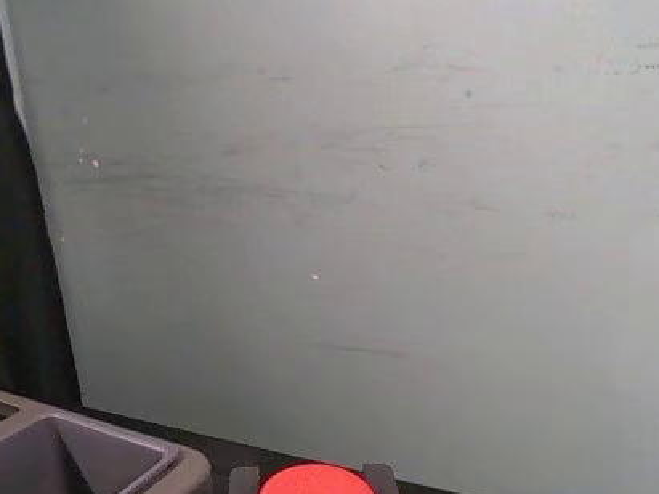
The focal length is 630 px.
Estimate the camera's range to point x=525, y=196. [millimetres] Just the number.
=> 657
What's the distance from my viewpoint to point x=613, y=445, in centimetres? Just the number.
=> 69.7
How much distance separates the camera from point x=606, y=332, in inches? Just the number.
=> 26.2
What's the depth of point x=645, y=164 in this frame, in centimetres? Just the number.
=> 61.1
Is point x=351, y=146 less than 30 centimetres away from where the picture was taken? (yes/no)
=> No
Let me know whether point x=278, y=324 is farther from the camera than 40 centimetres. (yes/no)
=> Yes
